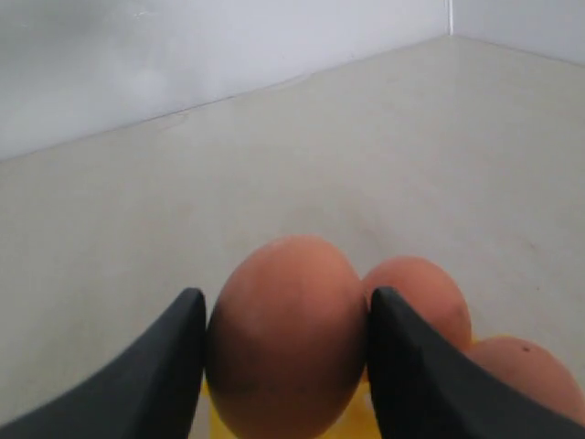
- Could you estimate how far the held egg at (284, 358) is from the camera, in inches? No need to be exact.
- About 4 inches from the camera.
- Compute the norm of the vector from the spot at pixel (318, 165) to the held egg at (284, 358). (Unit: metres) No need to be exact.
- It comes to 0.31 metres.
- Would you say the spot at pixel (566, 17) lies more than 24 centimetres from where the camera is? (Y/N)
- Y
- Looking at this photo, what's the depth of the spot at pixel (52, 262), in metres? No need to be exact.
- It's about 0.35 metres away.
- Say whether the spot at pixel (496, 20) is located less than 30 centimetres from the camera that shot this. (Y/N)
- N
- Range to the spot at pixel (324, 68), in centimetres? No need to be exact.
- 65 centimetres or so.
